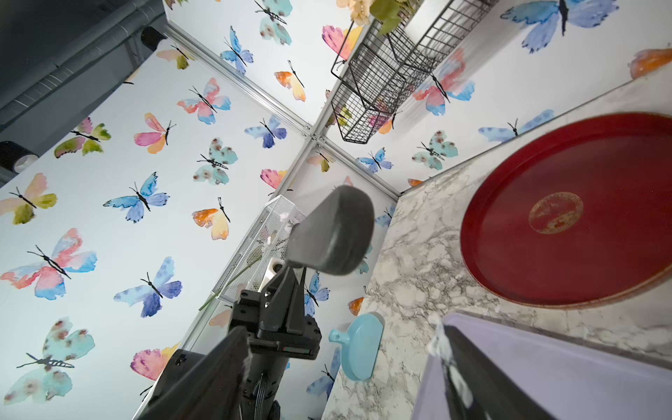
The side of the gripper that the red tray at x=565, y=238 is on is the right.
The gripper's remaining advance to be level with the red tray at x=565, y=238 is 22.2 centimeters.
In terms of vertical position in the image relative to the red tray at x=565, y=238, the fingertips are further down.
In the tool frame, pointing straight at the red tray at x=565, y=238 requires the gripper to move down.
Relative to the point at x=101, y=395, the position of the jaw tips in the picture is higher.
